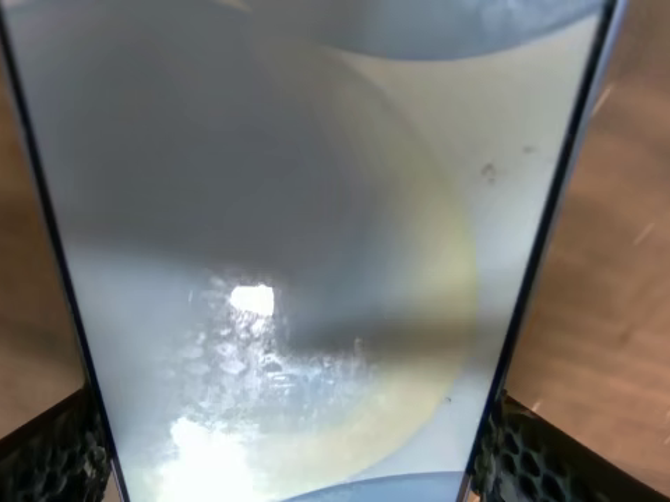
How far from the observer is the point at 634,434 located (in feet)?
0.344

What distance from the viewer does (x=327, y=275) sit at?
0.220ft

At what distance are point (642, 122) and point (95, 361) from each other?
0.311 feet

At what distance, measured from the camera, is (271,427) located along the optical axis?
3.34 inches

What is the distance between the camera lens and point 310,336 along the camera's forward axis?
7.3 centimetres

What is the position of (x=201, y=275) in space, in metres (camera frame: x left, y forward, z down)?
(0.020, 0.066, 0.004)

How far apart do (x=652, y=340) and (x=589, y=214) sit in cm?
3.4

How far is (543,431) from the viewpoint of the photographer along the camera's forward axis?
7.5 centimetres

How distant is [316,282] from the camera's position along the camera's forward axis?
67 mm

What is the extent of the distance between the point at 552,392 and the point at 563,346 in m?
0.012

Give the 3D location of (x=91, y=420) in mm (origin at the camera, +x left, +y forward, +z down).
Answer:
(45, 80, 32)

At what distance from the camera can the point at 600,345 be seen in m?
0.091

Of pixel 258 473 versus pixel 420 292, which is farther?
pixel 258 473

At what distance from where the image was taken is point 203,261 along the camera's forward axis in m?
0.065

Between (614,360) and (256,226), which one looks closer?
(256,226)

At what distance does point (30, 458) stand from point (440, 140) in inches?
2.88

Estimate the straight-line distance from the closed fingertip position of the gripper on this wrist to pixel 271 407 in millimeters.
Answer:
14

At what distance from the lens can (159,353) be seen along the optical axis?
73 mm

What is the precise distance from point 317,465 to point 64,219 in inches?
2.65

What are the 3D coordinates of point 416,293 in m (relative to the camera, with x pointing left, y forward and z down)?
(-0.012, 0.070, 0.006)

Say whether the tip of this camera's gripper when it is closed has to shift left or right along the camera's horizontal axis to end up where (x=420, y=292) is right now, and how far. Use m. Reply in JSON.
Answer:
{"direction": "right", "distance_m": 0.021}

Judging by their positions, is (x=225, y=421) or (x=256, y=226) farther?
(x=225, y=421)

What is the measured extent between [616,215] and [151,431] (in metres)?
0.091

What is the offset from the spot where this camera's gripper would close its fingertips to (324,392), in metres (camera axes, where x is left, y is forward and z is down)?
(-0.007, -0.015, -0.009)
